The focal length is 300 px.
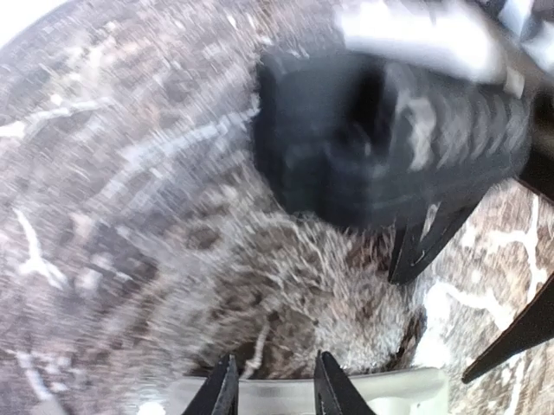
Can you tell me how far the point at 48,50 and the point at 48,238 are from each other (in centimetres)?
22.7

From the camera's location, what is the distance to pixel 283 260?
14.9cm

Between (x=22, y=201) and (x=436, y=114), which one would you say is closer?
(x=436, y=114)

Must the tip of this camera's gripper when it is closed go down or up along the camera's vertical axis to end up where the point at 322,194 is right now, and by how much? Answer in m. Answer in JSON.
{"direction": "up", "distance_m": 0.056}

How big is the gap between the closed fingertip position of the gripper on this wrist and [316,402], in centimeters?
2.3

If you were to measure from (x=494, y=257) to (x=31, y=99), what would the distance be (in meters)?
0.382

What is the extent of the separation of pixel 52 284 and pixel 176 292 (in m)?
0.078

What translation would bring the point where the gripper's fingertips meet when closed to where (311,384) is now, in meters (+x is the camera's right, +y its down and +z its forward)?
(0.015, 0.020, 0.017)

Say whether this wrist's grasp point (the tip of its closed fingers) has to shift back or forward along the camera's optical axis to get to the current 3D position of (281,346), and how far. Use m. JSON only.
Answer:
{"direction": "forward", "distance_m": 0.039}

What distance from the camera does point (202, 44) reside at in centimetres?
21.9

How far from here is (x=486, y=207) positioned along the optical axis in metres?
0.168

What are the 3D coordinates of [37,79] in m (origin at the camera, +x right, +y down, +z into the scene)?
(-0.221, -0.124, 0.204)

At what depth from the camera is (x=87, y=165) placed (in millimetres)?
167

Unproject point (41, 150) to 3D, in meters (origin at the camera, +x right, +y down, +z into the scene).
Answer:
(-0.167, -0.043, 0.171)

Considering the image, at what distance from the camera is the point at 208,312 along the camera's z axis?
5.36 inches

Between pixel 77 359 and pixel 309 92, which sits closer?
pixel 309 92

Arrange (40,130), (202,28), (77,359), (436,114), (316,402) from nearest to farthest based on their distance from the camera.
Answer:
1. (436,114)
2. (316,402)
3. (77,359)
4. (40,130)
5. (202,28)

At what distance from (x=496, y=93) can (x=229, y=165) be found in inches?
5.84

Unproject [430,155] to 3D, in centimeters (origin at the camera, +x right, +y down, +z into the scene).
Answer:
(2.1, -0.7, 3.4)

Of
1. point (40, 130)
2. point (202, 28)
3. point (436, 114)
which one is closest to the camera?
point (436, 114)

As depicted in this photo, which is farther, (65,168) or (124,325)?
(65,168)

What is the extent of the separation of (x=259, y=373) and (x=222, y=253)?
63 mm

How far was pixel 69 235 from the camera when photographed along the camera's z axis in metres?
0.147

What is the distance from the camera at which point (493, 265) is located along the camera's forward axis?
151mm

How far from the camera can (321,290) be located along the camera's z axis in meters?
0.143

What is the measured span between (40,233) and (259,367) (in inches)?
5.93

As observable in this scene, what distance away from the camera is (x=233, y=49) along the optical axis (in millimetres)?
216
